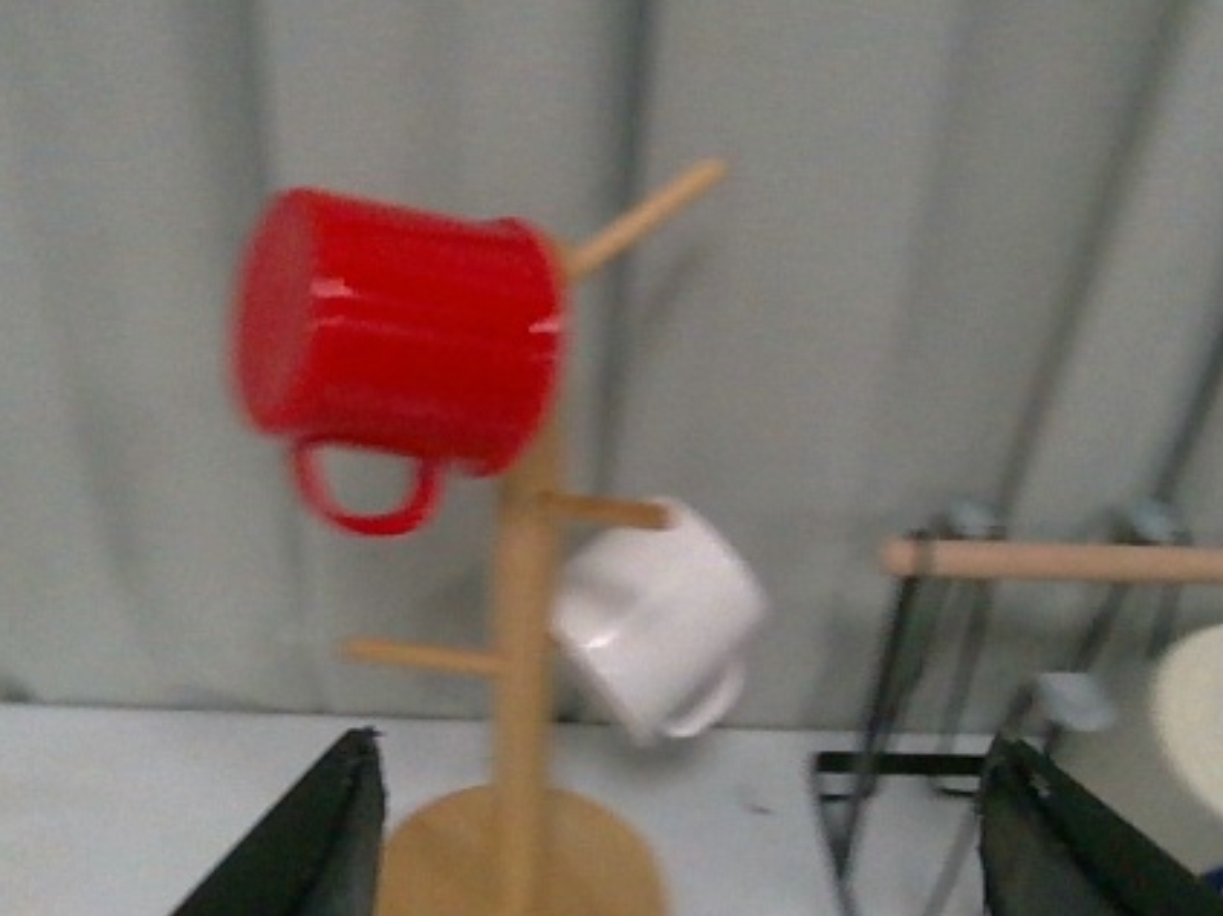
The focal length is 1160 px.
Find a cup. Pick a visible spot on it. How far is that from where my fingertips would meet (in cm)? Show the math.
Where the fingertips would meet: pixel (656, 740), depth ≈ 10.2 cm
Cup: pixel (660, 608), depth ≈ 39.9 cm
Forward = object depth − fingertip depth = 39.9 − 10.2 = 29.7 cm
Right of the fingertips ≈ 2.7 cm
Down from the fingertips ≈ 1.7 cm
Straight-line distance = √(forward² + right² + down²) = √(29.7² + 2.7² + 1.7²) = 29.9 cm
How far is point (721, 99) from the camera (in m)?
0.362
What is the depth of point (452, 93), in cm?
36.7
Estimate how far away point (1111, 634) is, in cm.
48.8
